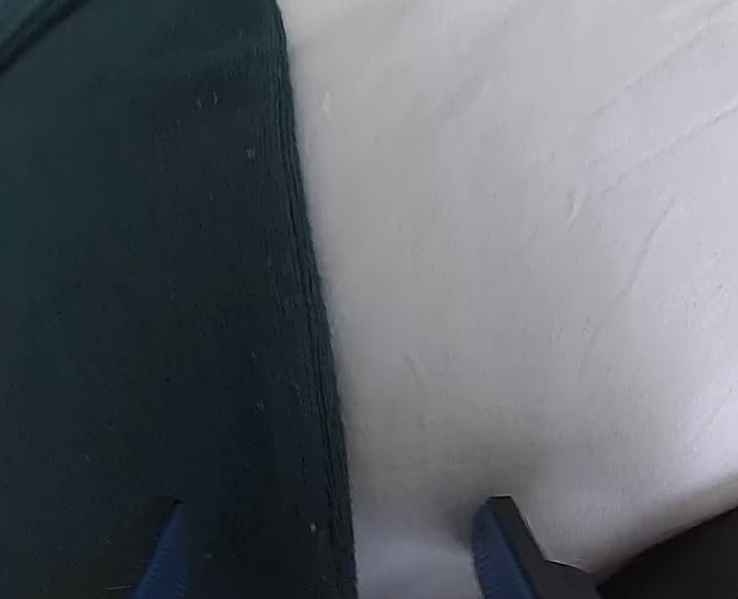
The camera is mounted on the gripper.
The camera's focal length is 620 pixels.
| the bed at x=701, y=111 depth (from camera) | 0.143 meters |
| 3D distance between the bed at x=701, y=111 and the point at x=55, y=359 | 0.223 meters |
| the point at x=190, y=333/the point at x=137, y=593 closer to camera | The point at x=137, y=593 |
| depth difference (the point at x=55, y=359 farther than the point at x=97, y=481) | 0.028 meters |
